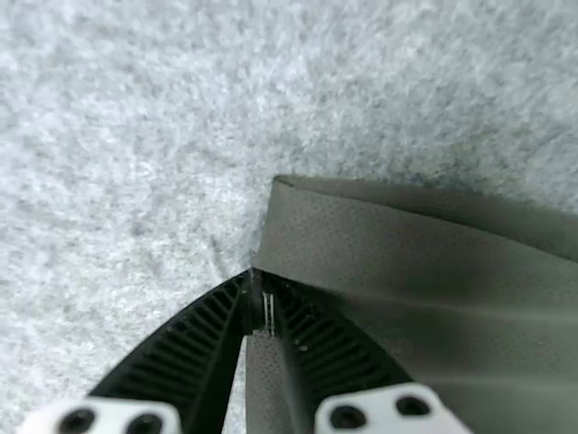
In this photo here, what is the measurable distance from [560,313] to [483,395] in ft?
0.13

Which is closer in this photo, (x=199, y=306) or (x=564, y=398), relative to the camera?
(x=199, y=306)

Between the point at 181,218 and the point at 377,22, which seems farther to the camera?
the point at 181,218

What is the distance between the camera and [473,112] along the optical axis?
0.344ft

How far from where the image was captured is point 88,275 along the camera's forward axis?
13.3 centimetres

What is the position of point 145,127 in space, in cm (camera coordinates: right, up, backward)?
(-3.5, 2.2, -10.8)

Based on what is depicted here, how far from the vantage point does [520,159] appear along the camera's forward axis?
112 mm

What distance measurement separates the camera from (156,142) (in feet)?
0.36

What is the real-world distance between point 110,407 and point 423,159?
0.09 metres

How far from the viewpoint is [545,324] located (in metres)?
0.13

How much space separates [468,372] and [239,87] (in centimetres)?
11.6

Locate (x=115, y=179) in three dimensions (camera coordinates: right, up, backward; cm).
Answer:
(-4.6, 0.9, -11.6)

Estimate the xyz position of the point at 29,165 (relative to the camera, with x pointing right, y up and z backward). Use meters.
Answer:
(-0.067, 0.013, -0.110)

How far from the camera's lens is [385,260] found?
0.12 meters

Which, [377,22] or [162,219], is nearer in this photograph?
[377,22]

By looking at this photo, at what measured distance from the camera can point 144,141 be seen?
11.0 cm

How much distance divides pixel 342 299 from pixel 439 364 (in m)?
0.04

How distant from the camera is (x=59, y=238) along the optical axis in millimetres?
126

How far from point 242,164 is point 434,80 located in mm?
53

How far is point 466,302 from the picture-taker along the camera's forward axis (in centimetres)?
12.5

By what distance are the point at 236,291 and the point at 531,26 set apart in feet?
0.32
